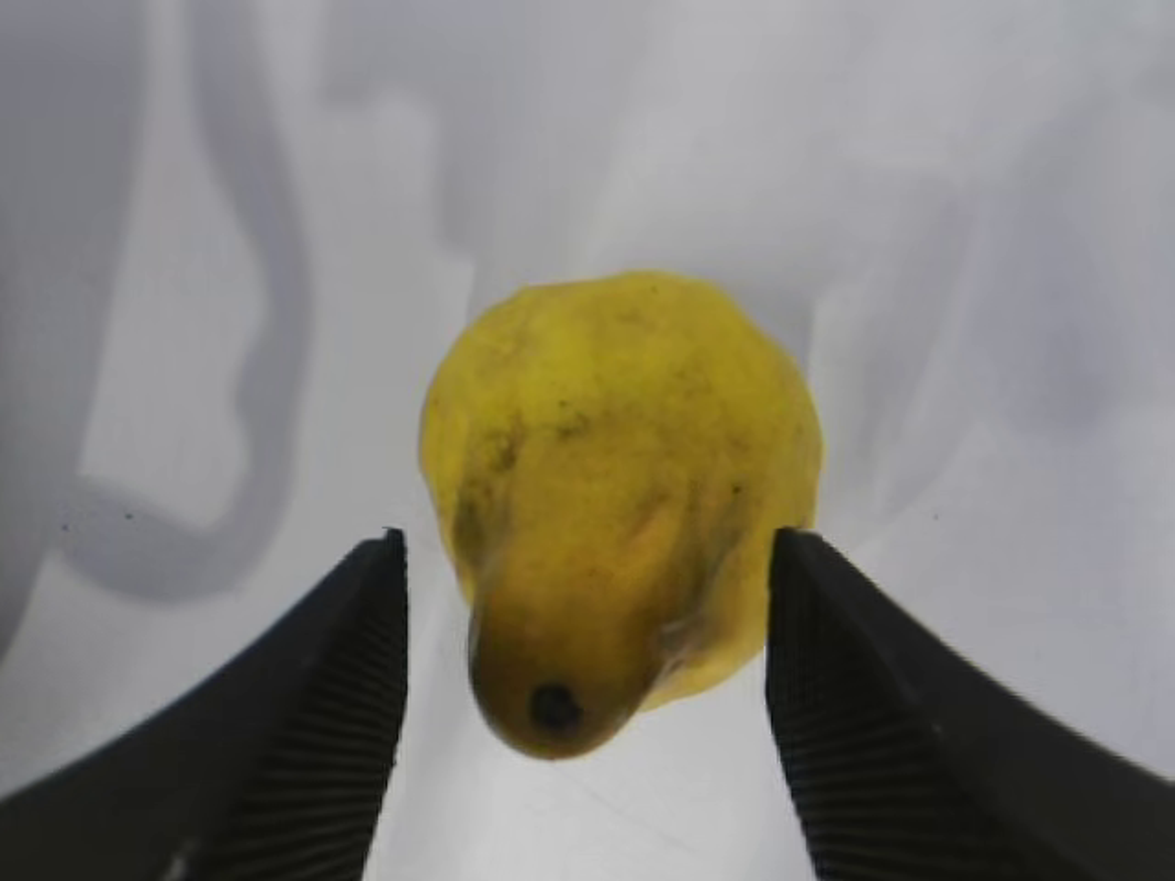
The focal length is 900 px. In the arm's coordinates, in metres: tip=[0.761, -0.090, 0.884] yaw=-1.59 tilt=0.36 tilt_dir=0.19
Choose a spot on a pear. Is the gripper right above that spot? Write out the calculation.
Pear: pixel (615, 496)
Going straight down, the gripper lands at: (582, 596)
Gap right in the image ≈ 0.005 m
Gap up in the image ≈ 0.014 m
Image right, in the arm's axes = (cos(yaw), sin(yaw)) = (cos(-1.59), sin(-1.59)) = (-0.019, -1.000)
Image up, in the arm's axes = (-sin(yaw), cos(yaw)) = (1.000, -0.019)
Move = gap right × image right + gap up × image up = 0.005 × (-0.019, -1.000) + 0.014 × (1.000, -0.019) = (0.014, -0.005) m
New position = tip + move = (0.761, -0.090) + (0.014, -0.005) = (0.775, -0.095) m
Distance to move = √(0.014² + (-0.005)²) = 0.015 m
Lined up (within 0.02 m)? 0.015 < 0.02, so yes
